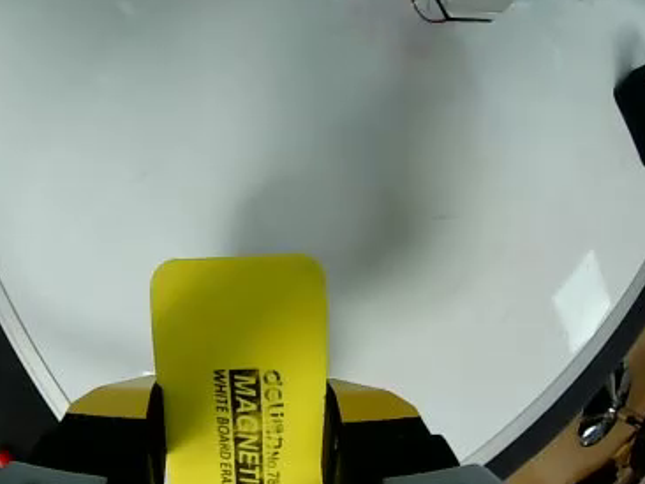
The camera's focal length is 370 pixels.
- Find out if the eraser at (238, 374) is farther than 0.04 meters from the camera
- Yes.
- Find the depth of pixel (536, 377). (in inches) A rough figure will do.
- About 8 inches.
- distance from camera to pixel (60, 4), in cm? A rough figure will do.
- About 17 centimeters.
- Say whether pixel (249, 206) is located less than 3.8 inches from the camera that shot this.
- No.
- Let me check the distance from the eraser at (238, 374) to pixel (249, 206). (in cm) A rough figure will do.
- About 11 centimeters.
